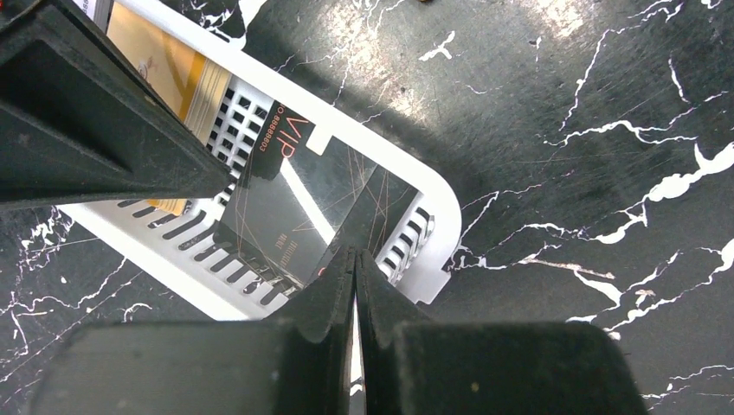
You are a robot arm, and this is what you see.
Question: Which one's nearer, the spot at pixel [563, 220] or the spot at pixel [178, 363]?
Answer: spot at pixel [178, 363]

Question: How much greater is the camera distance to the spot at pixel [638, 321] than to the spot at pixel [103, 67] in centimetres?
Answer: 5.2

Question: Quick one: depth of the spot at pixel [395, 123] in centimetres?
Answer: 16.1

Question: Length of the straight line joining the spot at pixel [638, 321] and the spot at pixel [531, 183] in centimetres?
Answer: 7.3

